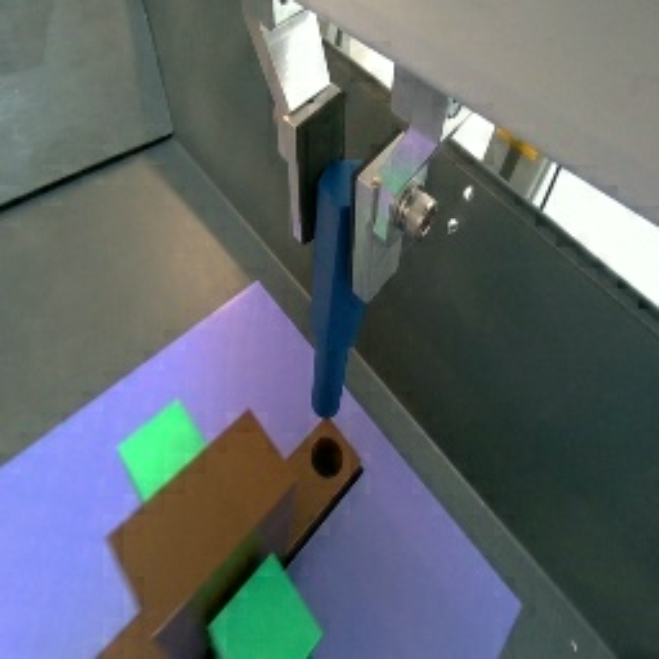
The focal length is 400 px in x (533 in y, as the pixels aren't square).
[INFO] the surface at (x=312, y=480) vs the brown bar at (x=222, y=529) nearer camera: The brown bar at (x=222, y=529)
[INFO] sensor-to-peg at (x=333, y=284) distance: 14.7 centimeters
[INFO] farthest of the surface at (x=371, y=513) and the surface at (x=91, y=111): The surface at (x=91, y=111)
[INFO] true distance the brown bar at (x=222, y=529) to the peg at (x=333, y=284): 7.6 centimeters
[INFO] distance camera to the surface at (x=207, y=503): 14.3 centimeters
